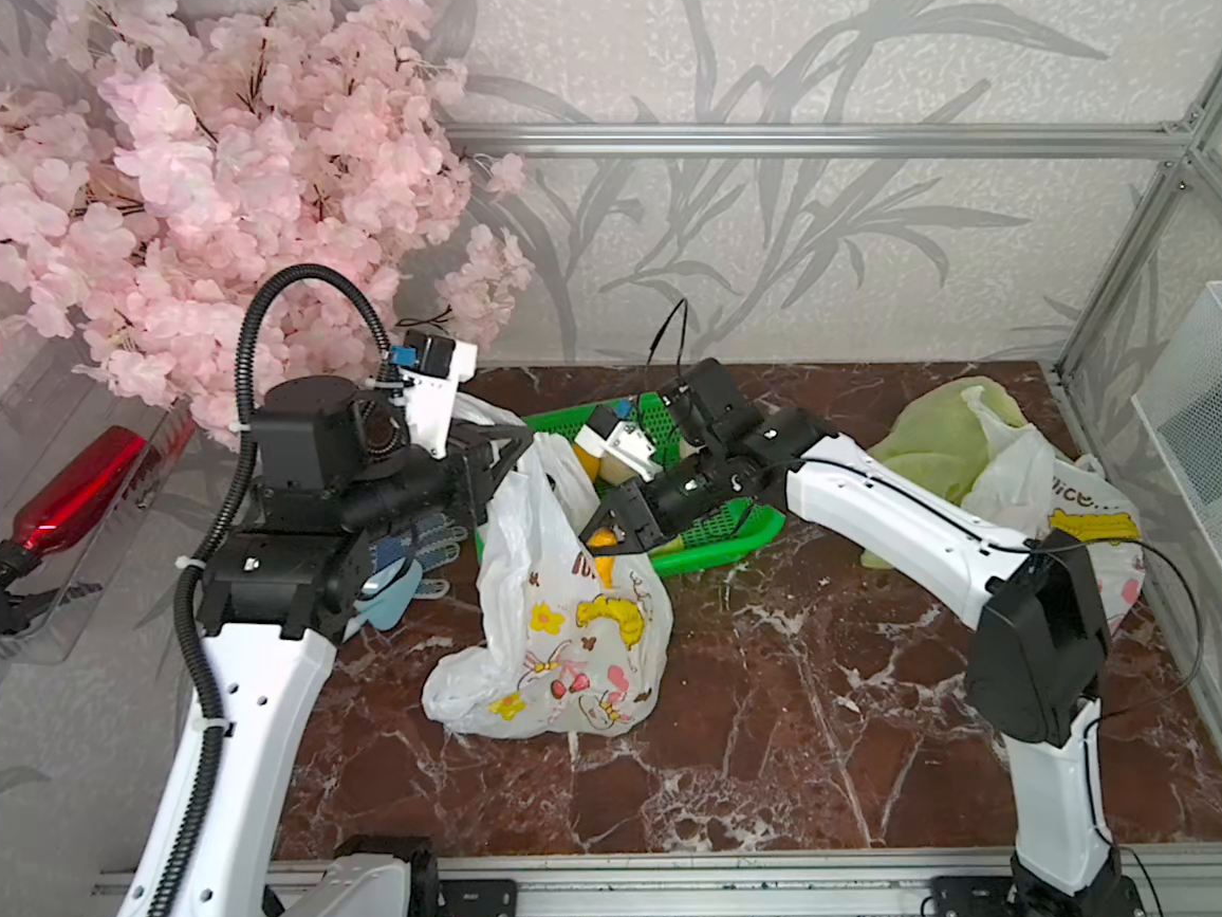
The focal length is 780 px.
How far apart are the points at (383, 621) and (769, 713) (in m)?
0.476
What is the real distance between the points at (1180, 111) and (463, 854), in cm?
118.3
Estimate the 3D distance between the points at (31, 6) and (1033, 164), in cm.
109.6
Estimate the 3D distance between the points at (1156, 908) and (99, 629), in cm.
94.2
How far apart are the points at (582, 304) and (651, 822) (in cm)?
71.7
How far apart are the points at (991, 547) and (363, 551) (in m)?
0.424
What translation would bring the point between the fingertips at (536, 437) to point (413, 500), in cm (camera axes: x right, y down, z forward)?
-7.4, 4.6, -10.1
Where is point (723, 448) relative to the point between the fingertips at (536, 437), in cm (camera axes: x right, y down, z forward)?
16.3, 1.0, 0.3
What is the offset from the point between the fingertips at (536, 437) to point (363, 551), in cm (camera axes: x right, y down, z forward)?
-8.9, 7.5, -15.9
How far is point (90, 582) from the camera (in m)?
0.598
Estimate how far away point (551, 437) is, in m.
0.747
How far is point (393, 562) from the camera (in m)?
0.987
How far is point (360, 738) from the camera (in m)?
0.867
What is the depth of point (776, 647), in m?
0.935
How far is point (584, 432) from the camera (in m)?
0.763
